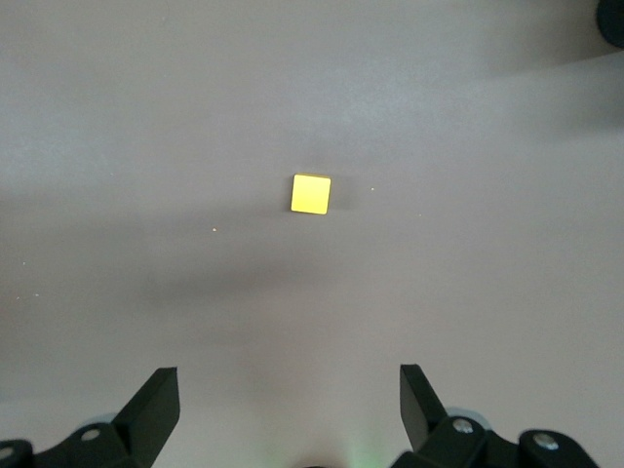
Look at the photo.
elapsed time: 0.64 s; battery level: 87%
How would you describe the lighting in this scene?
Dim and soft, with faint shadows.
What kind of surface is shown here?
A plain, smooth grey surface.
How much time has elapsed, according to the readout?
The elapsed time is 0.64 s.
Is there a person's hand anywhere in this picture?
No, there isn't.
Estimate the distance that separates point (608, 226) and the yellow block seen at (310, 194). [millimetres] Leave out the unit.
456
